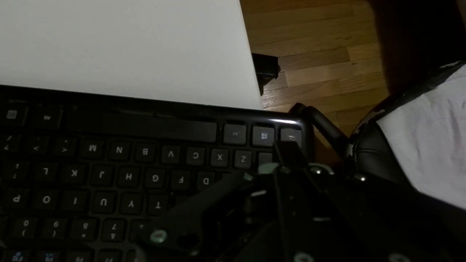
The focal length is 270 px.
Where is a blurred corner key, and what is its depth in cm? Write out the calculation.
Location: (291, 135)
Edge pixels: (280, 134), (301, 139)
Apparent size = √((301 - 280)² + (139 - 134)²) = 22 px
True size ≈ 1.9 cm
Distance = focal length × true size / apparent size = 270 × 1.9 / 22 = 23.3 cm
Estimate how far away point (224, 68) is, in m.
0.243
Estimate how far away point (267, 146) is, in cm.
22.1
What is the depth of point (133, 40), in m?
0.234
